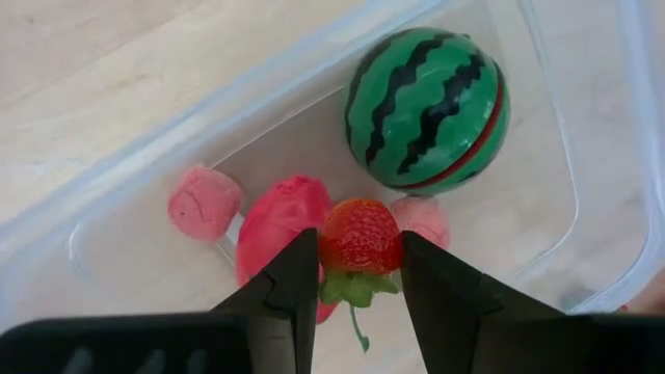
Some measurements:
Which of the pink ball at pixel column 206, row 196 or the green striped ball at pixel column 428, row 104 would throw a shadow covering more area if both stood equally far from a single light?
the green striped ball
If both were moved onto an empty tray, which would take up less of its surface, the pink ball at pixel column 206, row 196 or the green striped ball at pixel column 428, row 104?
the pink ball
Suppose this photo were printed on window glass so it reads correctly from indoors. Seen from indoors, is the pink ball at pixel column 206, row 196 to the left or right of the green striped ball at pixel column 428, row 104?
left
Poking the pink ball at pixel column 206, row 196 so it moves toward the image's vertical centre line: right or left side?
left
